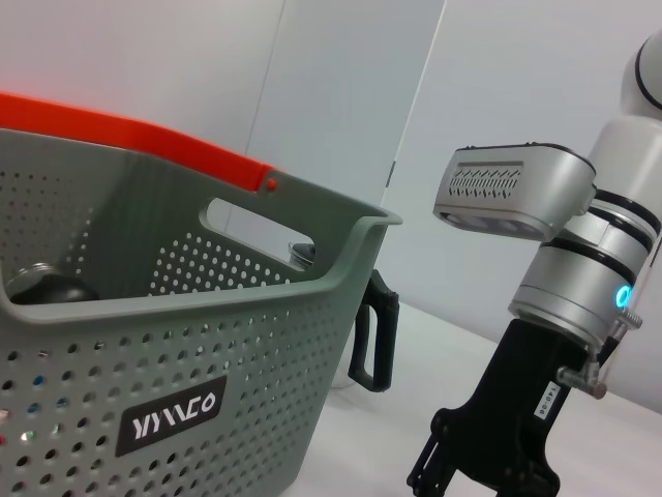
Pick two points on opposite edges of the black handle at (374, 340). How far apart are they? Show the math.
Physical size ~ 10.0 cm
Edge pixels: (368, 390), (382, 281)
Size in pixels = sqrt((382 - 368)**2 + (390 - 281)**2) = 110 px
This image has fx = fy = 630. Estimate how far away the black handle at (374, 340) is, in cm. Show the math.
Depth = focal length * physical size / size in pixels = 630 * 10.0 / 110 = 57.3 cm
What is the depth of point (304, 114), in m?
0.725
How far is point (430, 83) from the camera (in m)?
0.972
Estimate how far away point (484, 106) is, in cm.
93.4
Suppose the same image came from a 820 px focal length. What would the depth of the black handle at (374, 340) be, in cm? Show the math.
Depth = focal length * physical size / size in pixels = 820 * 10.0 / 110 = 74.5 cm
